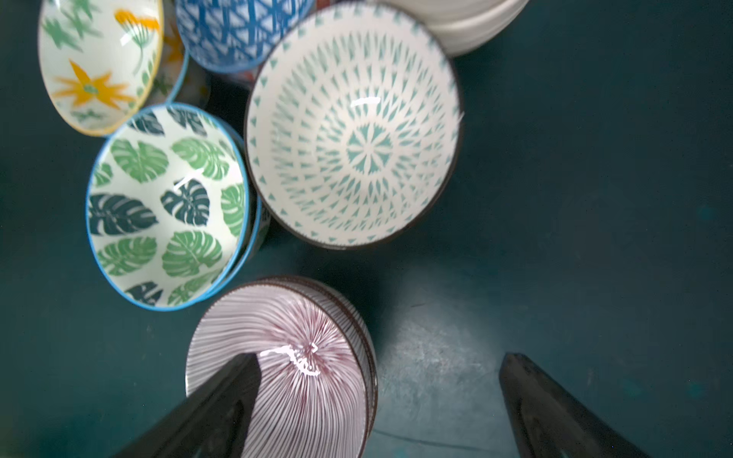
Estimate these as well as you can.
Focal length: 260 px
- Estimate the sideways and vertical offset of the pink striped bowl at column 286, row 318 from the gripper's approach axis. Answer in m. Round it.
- left 0.05 m, down 0.04 m
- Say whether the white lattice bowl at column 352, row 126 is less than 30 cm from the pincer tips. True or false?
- true
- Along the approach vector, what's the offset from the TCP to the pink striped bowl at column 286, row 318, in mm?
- approx. 61 mm
